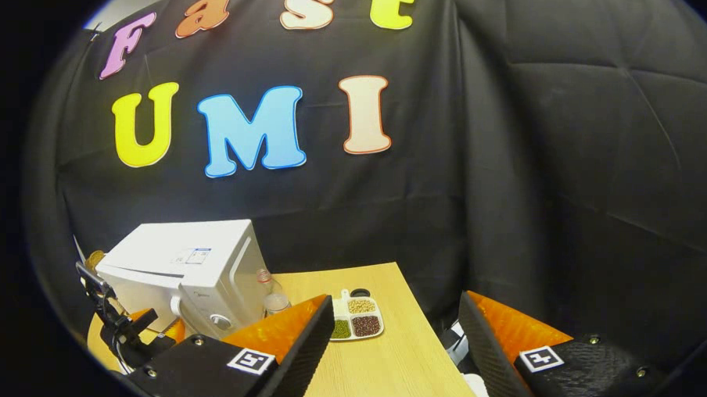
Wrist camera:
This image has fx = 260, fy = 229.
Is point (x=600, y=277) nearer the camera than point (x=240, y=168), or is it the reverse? point (x=600, y=277)
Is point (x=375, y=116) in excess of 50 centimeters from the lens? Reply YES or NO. YES
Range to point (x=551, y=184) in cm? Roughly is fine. around 48 centimeters
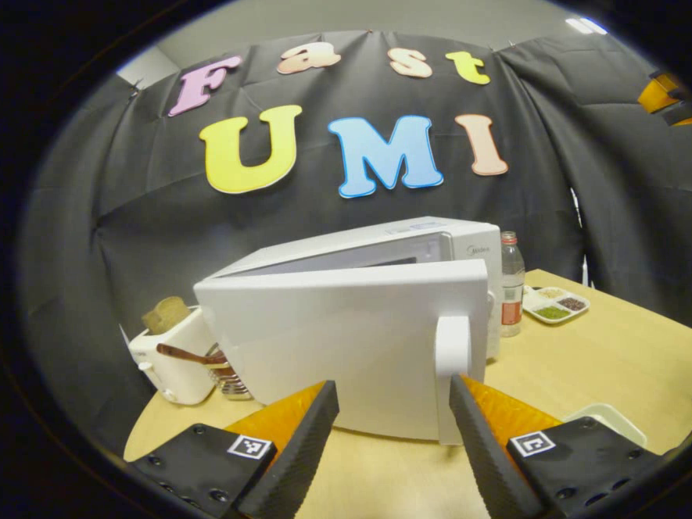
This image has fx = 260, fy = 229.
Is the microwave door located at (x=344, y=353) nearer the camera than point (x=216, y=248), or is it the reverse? the microwave door located at (x=344, y=353)
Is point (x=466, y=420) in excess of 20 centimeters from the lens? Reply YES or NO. NO
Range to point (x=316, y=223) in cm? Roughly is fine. around 75 centimeters
